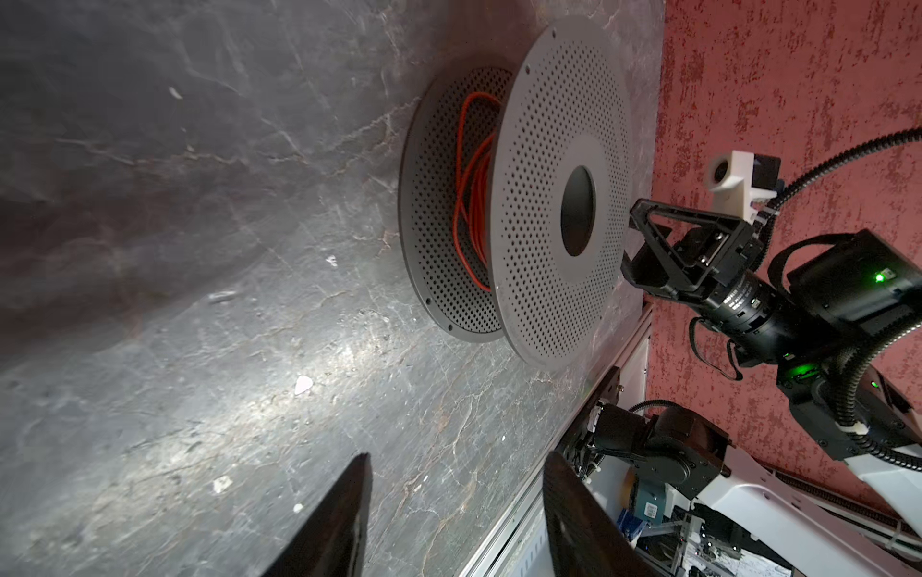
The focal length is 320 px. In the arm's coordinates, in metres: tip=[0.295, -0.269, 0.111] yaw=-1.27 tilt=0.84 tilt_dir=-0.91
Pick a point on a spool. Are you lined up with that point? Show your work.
Spool: at (558, 177)
Where the gripper would land if it went straight down: (307, 365)
Gap right in the image ≈ 0.123 m
Gap up in the image ≈ 0.089 m
Image right, in the arm's axes = (cos(yaw), sin(yaw)) = (cos(-1.27), sin(-1.27)) = (0.296, -0.955)
Image up, in the arm's axes = (-sin(yaw), cos(yaw)) = (0.955, 0.296)
Move = gap right × image right + gap up × image up = 0.123 × (0.296, -0.955) + 0.089 × (0.955, 0.296) = (0.121, -0.091) m
New position = tip + move = (0.295, -0.269) + (0.121, -0.091) = (0.416, -0.360) m
Distance to move = √(0.121² + (-0.091)²) = 0.151 m
Lined up (within 0.02 m)? 0.151 ≥ 0.02, so no
